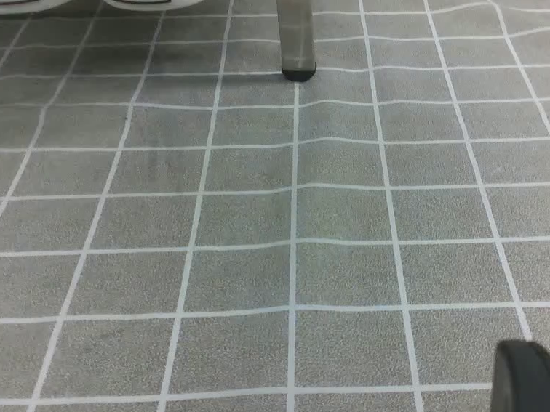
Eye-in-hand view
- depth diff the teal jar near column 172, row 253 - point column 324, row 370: No teal jar in view.
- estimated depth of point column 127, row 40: 464 millimeters.
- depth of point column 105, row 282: 298 millimeters.
